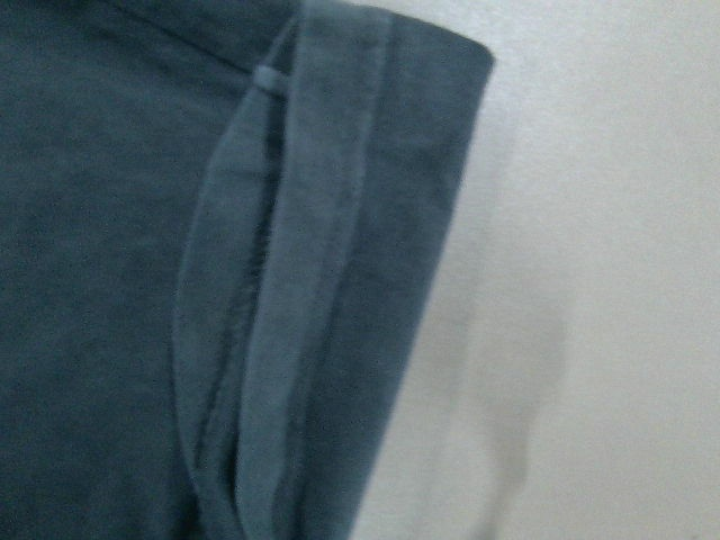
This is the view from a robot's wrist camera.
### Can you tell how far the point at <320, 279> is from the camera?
0.139m or so.

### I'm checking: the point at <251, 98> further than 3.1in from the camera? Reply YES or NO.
YES.

